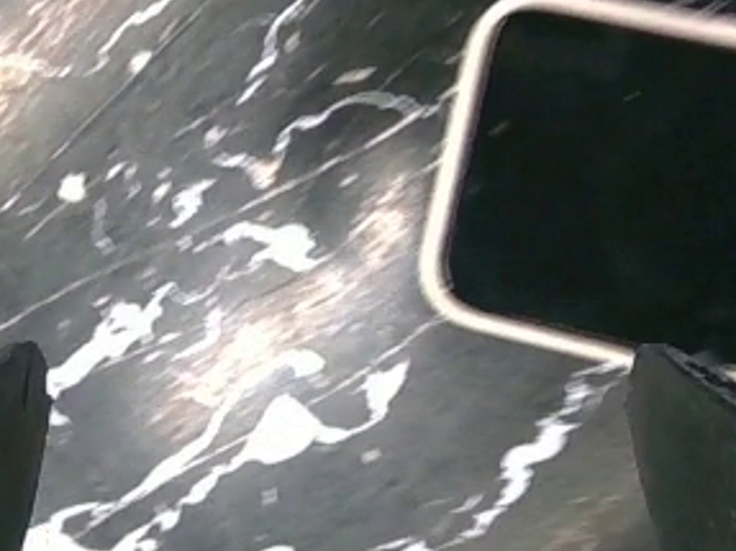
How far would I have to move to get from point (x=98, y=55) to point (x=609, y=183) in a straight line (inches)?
4.8 inches

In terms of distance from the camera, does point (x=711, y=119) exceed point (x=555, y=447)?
nope

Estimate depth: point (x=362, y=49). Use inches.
8.9 inches

